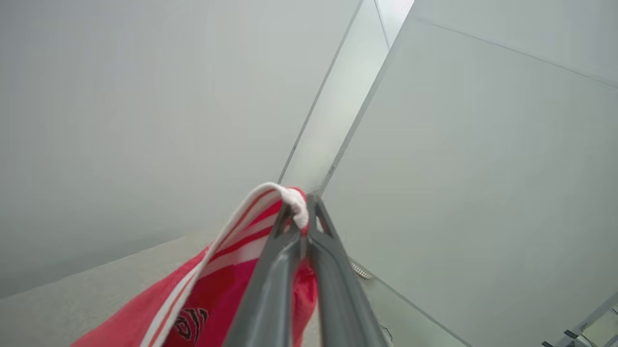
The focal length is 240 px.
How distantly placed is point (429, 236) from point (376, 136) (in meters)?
0.354

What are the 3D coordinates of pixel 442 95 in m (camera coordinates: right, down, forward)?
(0.386, -0.255, 0.671)

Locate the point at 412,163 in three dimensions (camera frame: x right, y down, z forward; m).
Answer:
(0.317, -0.064, 0.720)

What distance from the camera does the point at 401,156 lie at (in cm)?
73.4

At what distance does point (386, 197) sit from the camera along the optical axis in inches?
30.24

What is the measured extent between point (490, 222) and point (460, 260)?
0.139 meters

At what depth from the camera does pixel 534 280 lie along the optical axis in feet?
1.998

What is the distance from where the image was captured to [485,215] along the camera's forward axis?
2.125ft

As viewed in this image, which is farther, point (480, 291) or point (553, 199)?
point (480, 291)

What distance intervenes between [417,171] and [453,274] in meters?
0.328

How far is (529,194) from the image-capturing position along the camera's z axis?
60.1 cm

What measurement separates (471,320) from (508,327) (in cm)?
9.1

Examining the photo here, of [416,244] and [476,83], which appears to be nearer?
[476,83]

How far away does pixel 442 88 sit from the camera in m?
0.671

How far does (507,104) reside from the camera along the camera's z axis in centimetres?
60.9

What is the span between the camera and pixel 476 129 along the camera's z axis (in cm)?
64.4
